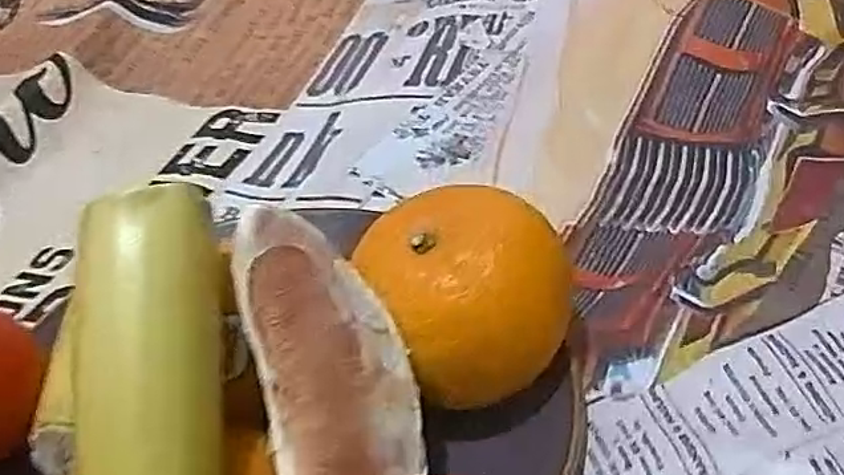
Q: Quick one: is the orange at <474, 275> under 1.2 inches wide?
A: nope
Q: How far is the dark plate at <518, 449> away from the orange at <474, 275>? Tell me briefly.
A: ~2.0 inches
